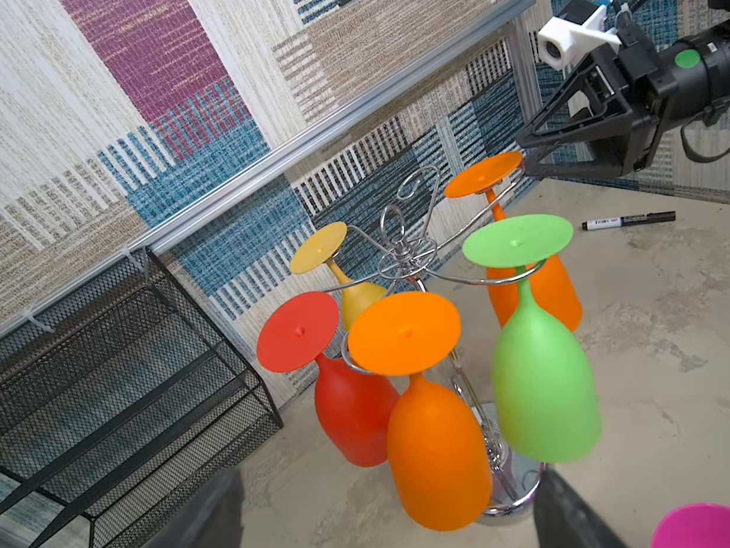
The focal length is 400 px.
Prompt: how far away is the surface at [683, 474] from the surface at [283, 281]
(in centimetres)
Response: 60.6

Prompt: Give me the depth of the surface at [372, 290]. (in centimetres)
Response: 44.4

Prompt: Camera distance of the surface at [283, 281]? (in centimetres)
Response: 71.8

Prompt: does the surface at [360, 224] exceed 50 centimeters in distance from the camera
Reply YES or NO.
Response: YES

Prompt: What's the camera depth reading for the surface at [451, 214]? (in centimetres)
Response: 87.1

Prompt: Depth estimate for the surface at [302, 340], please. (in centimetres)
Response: 32.2

